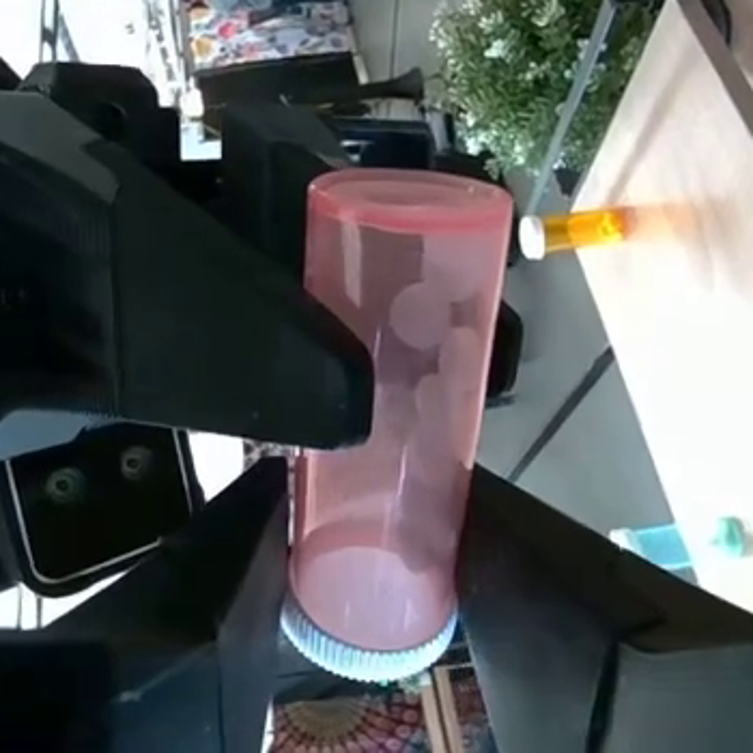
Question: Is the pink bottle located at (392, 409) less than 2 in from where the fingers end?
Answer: yes

